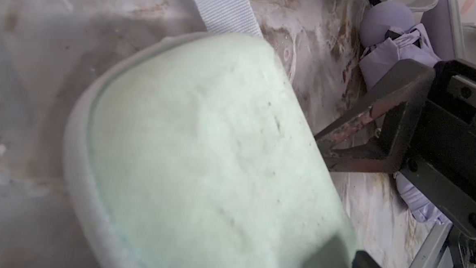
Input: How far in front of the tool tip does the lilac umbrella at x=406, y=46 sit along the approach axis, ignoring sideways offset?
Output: 132 mm from the fingertips.
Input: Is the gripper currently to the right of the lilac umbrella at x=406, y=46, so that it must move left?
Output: No.
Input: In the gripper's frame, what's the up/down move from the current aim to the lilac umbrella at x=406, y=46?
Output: Looks like 38 mm up.
